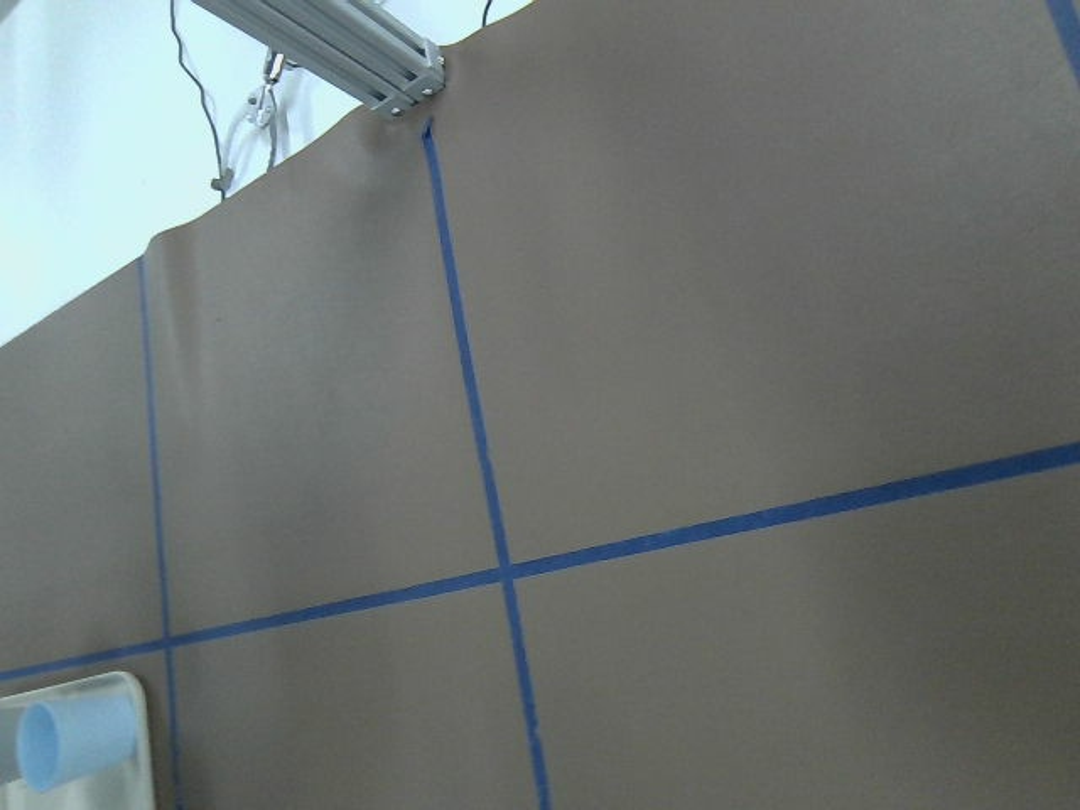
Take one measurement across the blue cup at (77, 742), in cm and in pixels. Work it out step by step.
Physical size ≈ 6.6 cm
Opposite edges: (72, 698), (81, 775)
Size in pixels = √((81 − 72)² + (775 − 698)²) = 78 px
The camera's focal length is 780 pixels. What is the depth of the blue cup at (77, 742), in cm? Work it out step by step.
Depth = focal length × physical size / size in pixels = 780 × 6.6 / 78 = 66.0 cm
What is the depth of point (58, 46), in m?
1.216
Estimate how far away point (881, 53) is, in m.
0.434
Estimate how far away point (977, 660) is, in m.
0.378
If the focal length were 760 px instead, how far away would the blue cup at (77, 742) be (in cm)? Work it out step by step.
Depth = focal length × physical size / size in pixels = 760 × 6.6 / 78 = 64.3 cm
